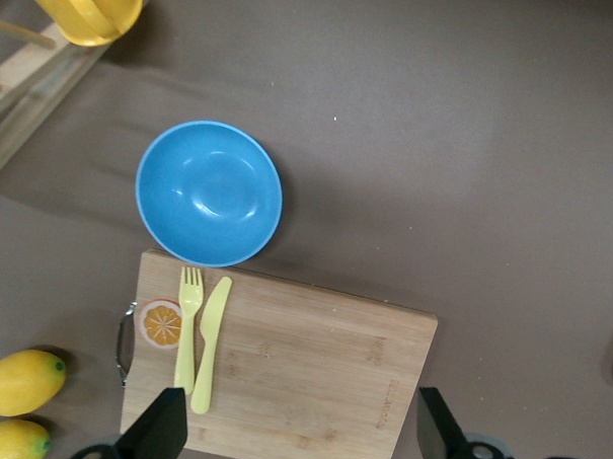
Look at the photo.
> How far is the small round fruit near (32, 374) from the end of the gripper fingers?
407 mm
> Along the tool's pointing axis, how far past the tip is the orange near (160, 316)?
264 mm
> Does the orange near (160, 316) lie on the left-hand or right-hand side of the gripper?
left
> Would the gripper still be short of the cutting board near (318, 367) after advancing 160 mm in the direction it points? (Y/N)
Y
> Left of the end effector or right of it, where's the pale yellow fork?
left
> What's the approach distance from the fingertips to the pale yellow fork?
256 mm
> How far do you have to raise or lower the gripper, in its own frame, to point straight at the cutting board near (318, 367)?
down: 99 mm
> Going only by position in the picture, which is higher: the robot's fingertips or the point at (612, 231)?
the point at (612, 231)
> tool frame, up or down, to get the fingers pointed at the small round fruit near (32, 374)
down
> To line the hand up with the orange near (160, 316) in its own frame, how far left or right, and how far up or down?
left: 174 mm; down: 37 mm
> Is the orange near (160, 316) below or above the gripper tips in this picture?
above
